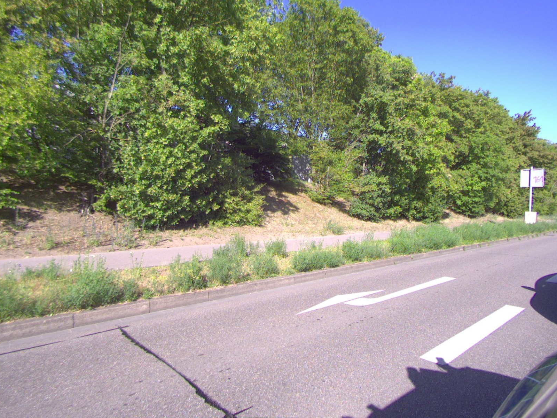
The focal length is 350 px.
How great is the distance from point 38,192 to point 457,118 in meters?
29.7

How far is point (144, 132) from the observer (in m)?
9.78

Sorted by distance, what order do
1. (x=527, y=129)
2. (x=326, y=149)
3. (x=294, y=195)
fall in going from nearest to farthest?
(x=294, y=195), (x=326, y=149), (x=527, y=129)

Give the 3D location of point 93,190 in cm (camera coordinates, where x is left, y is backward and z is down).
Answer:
(616, -1116, -59)

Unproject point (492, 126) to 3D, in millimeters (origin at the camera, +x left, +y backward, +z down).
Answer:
(-17413, -29227, -6475)

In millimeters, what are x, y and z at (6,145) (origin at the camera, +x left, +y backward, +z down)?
(6316, -7653, -1424)

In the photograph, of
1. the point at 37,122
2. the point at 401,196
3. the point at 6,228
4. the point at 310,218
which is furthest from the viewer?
the point at 401,196

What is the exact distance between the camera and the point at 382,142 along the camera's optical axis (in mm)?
18048

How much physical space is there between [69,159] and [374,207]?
13.9 m

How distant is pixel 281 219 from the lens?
14634 mm

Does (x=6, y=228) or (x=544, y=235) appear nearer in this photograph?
(x=6, y=228)

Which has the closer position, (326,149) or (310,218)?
(310,218)

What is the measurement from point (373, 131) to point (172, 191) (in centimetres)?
1150

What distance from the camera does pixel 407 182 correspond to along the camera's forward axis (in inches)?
794

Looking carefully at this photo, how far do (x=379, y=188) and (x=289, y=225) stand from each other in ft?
21.2

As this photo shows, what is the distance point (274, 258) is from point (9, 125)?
8.10m

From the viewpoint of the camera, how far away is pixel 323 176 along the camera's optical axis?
19085mm

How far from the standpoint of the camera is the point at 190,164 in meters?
10.4

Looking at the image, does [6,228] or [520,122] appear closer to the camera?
[6,228]

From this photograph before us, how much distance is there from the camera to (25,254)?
24.0ft

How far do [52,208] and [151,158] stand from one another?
3.12 metres

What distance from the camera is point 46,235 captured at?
8.18 meters

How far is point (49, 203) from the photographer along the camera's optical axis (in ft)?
31.7
